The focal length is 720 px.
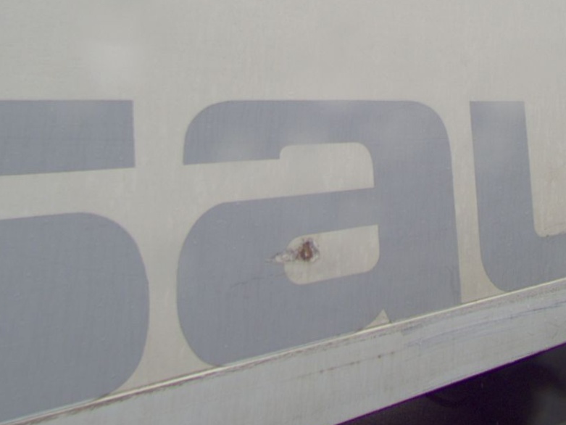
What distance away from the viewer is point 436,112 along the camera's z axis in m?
1.98

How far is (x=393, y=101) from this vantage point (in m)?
1.95

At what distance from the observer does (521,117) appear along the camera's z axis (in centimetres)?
175

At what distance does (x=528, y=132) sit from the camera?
2062 mm
